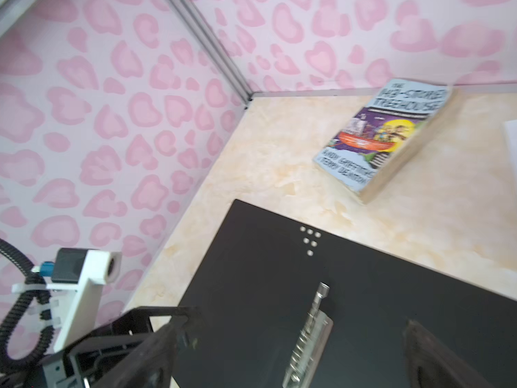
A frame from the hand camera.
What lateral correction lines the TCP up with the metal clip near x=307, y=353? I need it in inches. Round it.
right by 1
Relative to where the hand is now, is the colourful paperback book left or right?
right
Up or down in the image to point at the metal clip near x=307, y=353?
down
